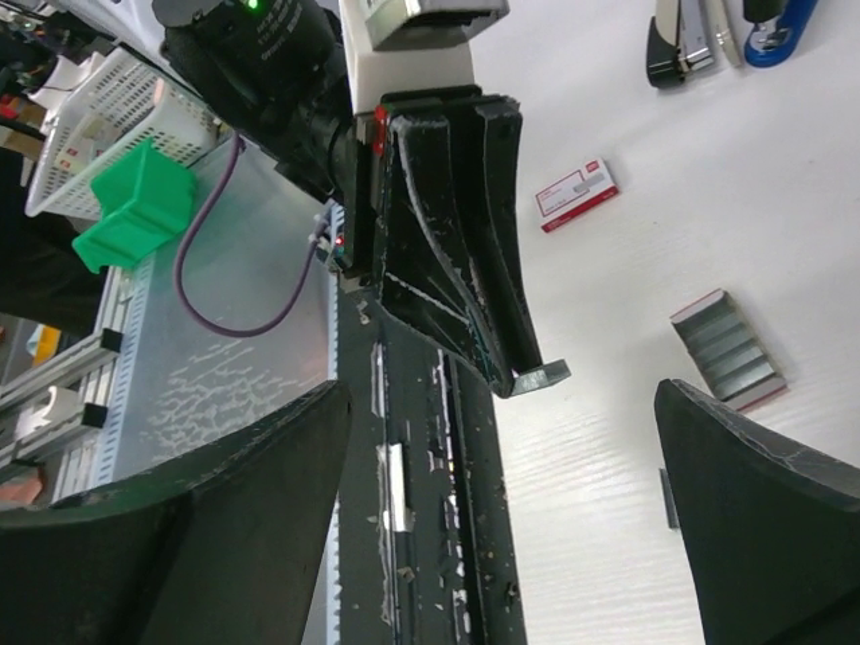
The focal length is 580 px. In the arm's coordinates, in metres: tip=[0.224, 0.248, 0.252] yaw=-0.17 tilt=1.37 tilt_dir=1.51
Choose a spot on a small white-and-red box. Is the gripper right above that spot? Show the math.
Small white-and-red box: at (583, 188)
Spot straight below the gripper: (703, 512)
Offset right in the picture ≈ -0.055 m
Offset up in the picture ≈ 0.252 m
Picture right, in the arm's axes = (cos(yaw), sin(yaw)) = (cos(-0.17), sin(-0.17)) = (0.986, -0.169)
Picture up, in the arm's axes = (-sin(yaw), cos(yaw)) = (0.169, 0.986)
Move = offset right × picture right + offset up × picture up = -0.055 × (0.986, -0.169) + 0.252 × (0.169, 0.986) = (-0.012, 0.258) m
Target = tip + move = (0.224, 0.248) + (-0.012, 0.258) = (0.212, 0.506) m
Length of the move = √((-0.012)² + 0.258²) = 0.258 m
Lined up (within 0.02 m)? 0.258 ≥ 0.02, so no
